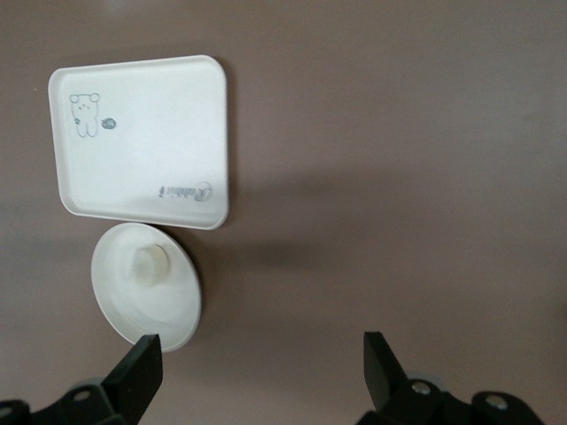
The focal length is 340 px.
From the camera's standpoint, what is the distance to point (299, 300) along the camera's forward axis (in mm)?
443

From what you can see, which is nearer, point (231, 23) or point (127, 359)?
point (127, 359)

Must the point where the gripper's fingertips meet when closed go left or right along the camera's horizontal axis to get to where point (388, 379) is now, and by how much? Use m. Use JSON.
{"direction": "right", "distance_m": 0.045}

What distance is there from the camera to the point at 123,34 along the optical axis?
46.5 centimetres

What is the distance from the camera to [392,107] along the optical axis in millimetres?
363

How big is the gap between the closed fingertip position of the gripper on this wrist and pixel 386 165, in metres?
0.269

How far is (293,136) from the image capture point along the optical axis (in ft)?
1.334

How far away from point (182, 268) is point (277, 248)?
14.6 cm

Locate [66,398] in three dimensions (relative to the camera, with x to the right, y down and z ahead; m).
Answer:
(-0.065, 0.055, 0.101)

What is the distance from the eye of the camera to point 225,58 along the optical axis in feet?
1.373

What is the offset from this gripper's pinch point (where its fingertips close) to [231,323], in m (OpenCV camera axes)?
(-0.066, 0.096, 0.323)

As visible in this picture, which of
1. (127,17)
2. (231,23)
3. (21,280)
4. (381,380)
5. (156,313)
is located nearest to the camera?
(381,380)

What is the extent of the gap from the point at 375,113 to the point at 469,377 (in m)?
0.314

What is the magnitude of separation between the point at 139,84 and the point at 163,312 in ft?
1.086

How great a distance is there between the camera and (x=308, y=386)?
18.08 inches

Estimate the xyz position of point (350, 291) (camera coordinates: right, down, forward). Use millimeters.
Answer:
(78, 94, 416)

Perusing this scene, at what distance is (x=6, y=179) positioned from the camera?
0.605 metres

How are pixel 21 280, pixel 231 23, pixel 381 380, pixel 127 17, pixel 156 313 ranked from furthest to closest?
pixel 21 280
pixel 156 313
pixel 127 17
pixel 231 23
pixel 381 380

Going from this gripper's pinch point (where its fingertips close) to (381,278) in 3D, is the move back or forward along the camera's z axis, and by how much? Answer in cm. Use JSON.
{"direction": "forward", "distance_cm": 23.5}

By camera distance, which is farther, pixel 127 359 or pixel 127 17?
pixel 127 17

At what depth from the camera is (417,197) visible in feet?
1.213

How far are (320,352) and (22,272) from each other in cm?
57.7

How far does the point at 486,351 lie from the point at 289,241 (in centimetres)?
25.2

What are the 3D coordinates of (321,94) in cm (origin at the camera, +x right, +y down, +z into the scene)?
(4.0, -13.5, 38.6)

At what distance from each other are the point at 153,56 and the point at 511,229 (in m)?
0.476

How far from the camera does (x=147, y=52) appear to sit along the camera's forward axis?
1.496 feet

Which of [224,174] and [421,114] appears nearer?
[421,114]
